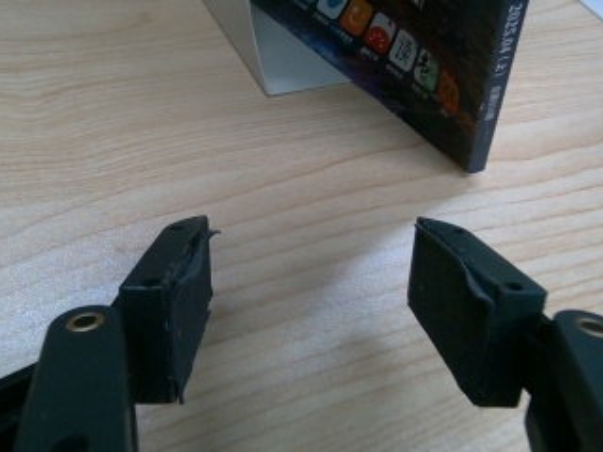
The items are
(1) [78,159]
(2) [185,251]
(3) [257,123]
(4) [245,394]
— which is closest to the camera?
(2) [185,251]

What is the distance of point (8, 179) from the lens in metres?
0.117

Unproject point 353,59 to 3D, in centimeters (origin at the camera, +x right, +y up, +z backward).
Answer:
(2.2, 7.1, -17.7)

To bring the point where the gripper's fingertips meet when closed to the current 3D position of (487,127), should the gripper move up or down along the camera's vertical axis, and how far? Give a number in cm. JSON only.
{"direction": "up", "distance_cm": 3.9}

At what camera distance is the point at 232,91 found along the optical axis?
159 millimetres

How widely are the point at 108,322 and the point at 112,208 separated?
0.066m

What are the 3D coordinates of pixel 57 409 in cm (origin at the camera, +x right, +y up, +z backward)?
(-3.0, -2.3, -4.8)

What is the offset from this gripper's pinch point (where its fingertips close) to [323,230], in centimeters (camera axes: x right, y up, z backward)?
(0.6, 0.6, -1.9)

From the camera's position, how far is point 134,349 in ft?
0.225

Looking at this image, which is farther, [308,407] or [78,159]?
[78,159]

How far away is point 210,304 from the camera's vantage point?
4.34 inches

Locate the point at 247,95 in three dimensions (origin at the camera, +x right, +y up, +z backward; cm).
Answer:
(-2.1, 5.2, -16.0)

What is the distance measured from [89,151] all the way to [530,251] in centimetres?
15.3

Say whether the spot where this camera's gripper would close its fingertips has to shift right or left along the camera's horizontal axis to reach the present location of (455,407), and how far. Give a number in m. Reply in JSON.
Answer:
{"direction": "right", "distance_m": 0.039}

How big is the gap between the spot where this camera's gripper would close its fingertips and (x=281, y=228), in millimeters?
19

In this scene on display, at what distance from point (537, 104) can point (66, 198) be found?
0.204 metres

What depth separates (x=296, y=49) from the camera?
0.591 ft

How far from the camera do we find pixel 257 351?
10.7 cm

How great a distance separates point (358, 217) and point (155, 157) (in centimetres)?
7.1

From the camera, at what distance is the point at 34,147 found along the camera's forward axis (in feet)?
0.411

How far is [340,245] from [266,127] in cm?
5.4

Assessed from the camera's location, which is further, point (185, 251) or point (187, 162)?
point (187, 162)

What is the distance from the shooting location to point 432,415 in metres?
0.108

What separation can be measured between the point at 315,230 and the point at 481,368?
68mm

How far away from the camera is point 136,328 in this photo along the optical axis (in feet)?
0.222

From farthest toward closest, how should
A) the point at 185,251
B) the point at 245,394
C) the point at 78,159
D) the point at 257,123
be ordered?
the point at 257,123
the point at 78,159
the point at 245,394
the point at 185,251

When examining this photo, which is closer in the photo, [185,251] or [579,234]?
[185,251]
